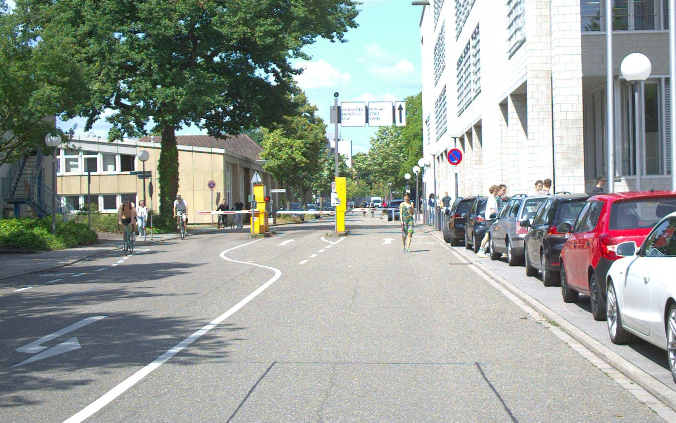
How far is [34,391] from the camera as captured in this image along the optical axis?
32.6ft

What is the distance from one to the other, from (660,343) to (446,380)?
1.89 m

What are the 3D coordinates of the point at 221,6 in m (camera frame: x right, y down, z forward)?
(-5.30, -9.24, 54.98)

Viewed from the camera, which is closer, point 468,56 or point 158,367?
point 158,367

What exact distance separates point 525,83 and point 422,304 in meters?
23.2

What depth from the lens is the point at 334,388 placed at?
9.99m

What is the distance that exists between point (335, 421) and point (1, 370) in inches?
167

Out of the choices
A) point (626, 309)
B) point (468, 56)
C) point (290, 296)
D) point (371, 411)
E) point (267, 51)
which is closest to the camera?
point (371, 411)

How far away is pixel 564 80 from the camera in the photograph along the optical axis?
3031 centimetres

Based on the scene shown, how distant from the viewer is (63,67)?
135 feet

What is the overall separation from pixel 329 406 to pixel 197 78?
4856 centimetres

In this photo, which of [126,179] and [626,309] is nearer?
[626,309]

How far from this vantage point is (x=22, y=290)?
23.0 meters

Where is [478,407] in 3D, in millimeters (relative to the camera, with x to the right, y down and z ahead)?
(1055, 1461, 9112)

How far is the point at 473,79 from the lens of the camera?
64.5 m

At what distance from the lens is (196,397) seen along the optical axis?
9636 millimetres

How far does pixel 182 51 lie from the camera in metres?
59.0

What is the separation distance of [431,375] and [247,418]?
2.49m

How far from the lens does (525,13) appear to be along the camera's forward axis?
3916cm

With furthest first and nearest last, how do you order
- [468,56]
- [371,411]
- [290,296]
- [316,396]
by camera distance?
1. [468,56]
2. [290,296]
3. [316,396]
4. [371,411]

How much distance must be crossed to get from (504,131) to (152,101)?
17.3m

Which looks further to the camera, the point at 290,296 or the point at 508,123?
the point at 508,123

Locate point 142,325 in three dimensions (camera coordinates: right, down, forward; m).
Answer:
(-2.46, 1.42, 15.20)
